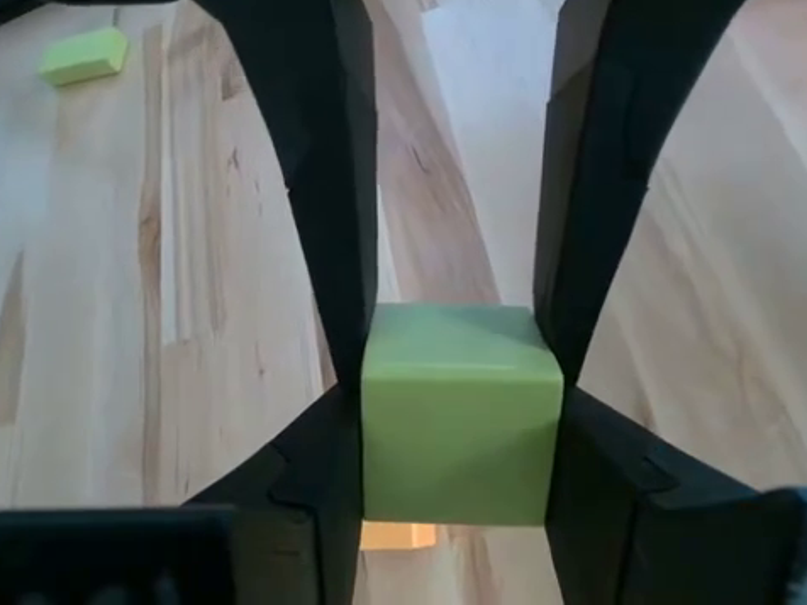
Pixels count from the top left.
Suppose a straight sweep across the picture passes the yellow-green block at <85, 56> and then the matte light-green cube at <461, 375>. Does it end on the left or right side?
Right.
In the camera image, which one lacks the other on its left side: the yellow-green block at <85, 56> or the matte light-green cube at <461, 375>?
The yellow-green block.
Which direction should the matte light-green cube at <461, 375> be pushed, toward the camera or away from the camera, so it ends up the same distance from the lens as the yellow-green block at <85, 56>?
Away from the camera.
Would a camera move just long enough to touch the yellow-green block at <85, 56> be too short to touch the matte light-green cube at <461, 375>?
No.
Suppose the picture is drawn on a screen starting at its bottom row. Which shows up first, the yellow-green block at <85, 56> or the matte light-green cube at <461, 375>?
The matte light-green cube.
